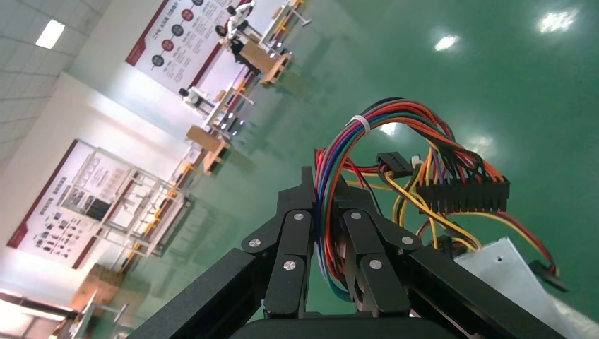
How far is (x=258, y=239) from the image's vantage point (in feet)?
0.357

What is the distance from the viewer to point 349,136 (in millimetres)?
136
